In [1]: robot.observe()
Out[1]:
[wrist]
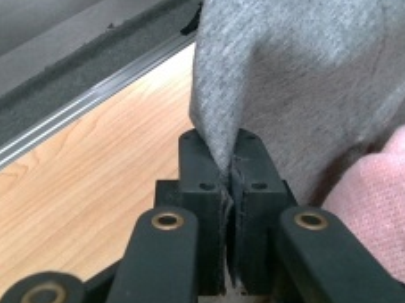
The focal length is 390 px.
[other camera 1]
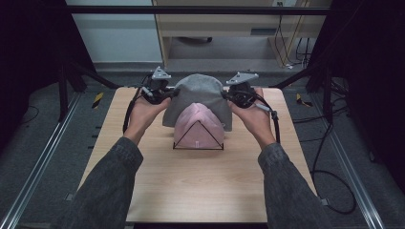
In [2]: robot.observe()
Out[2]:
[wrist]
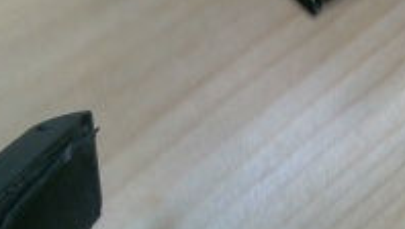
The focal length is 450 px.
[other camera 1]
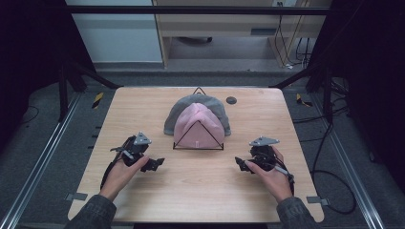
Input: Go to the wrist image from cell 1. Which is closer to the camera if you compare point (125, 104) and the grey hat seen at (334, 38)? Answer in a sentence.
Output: Depth-wise, of point (125, 104) and the grey hat seen at (334, 38), the nearer is the grey hat seen at (334, 38).
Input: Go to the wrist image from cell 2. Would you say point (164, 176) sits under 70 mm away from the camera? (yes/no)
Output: no
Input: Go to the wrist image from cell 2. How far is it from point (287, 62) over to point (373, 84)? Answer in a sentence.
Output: Point (287, 62) and point (373, 84) are 31 mm apart.
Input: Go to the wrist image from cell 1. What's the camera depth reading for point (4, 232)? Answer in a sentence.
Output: Point (4, 232) is at a depth of 328 mm.
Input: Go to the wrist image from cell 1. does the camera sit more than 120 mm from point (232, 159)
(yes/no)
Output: no
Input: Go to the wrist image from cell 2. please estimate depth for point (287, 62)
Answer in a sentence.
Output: The z-distance from the camera to point (287, 62) is 156 mm.
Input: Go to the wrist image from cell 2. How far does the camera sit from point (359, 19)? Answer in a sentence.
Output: The range from the camera to point (359, 19) is 161 mm.
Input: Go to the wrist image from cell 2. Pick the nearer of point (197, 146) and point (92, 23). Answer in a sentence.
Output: From the camera's viewpoint, the closer of point (197, 146) and point (92, 23) is point (197, 146).
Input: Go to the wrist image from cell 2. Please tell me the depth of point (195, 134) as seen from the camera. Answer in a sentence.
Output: In camera coordinates, point (195, 134) has a depth of 150 mm.
